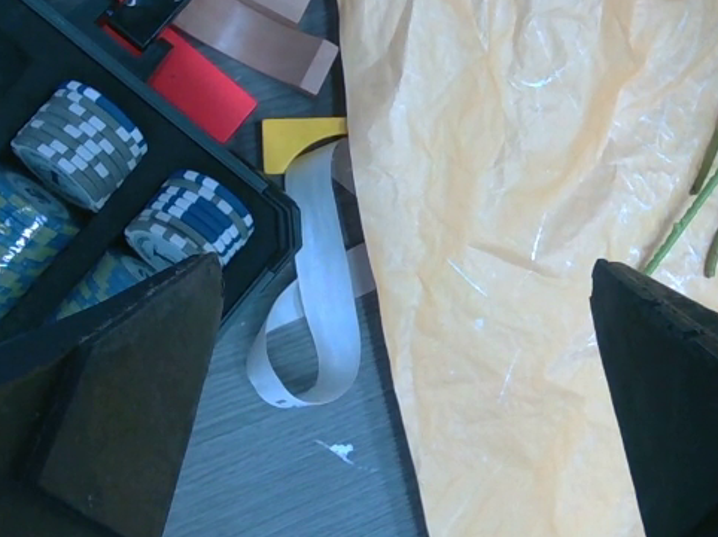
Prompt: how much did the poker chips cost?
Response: Can't tell what the chips cost from a photo.

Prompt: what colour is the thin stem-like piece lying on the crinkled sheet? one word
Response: Green

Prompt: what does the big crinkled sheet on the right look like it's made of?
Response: Thin plastic or waxed paper

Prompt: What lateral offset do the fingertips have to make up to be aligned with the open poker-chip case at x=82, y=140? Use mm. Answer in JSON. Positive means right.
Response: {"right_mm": -116}

